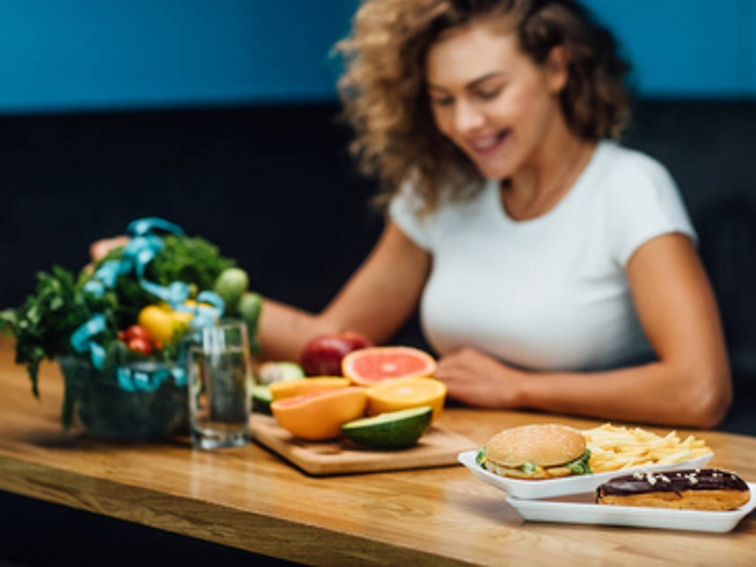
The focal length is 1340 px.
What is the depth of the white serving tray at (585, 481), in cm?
142.1
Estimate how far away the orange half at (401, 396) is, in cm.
175.6
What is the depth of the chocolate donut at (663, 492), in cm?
137.8
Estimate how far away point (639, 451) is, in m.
1.495
